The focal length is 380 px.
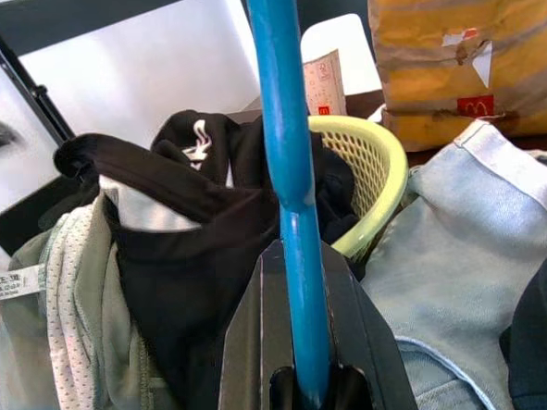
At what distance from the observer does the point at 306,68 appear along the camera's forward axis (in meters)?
0.563

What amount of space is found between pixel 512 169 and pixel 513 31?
0.492 ft

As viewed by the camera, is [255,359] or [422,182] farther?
[422,182]

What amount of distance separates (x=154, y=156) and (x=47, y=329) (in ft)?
0.399

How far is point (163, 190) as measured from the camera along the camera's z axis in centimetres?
23.6

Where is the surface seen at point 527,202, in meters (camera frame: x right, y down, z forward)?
(0.176, -0.002, 0.257)

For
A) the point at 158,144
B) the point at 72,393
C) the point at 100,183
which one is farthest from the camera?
the point at 158,144

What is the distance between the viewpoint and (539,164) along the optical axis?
0.261m

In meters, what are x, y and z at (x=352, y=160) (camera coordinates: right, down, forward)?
(0.079, -0.045, 0.373)

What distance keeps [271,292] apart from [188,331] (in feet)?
0.471

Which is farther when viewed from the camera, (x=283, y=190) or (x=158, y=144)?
(x=158, y=144)

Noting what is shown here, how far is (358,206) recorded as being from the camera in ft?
1.169

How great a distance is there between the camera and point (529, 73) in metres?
0.354

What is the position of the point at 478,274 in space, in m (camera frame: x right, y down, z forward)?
(0.137, 0.046, 0.247)

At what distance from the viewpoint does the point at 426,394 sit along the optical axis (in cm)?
18.1

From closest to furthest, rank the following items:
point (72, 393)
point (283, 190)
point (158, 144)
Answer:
point (283, 190) < point (72, 393) < point (158, 144)

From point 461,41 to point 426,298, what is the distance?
0.796ft

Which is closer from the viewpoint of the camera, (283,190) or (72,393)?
(283,190)

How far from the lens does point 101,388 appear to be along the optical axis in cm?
19.7

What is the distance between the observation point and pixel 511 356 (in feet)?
0.608

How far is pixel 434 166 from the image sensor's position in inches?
11.66

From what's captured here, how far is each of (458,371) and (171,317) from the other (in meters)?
0.148

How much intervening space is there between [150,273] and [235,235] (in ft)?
0.177
